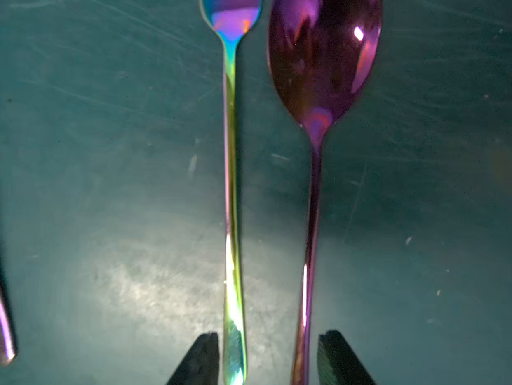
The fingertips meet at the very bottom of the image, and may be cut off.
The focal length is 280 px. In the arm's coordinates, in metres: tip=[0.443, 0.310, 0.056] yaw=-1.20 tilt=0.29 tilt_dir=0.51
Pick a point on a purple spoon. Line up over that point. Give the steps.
Purple spoon: pixel (325, 23)
Going straight down, the gripper lands at: (276, 298)
Offset right in the image ≈ 0.016 m
Offset up in the image ≈ 0.108 m
Image right, in the arm's axes = (cos(yaw), sin(yaw)) = (cos(-1.20), sin(-1.20)) = (0.362, -0.932)
Image up, in the arm's axes = (-sin(yaw), cos(yaw)) = (0.932, 0.362)
Move = offset right × image right + offset up × image up = 0.016 × (0.362, -0.932) + 0.108 × (0.932, 0.362) = (0.106, 0.024) m
Target = tip + move = (0.443, 0.310) + (0.106, 0.024) = (0.549, 0.334) m
Length of the move = √(0.106² + 0.024²) = 0.109 m
Lined up before the move (within 0.02 m)? 0.109 ≥ 0.02, so no
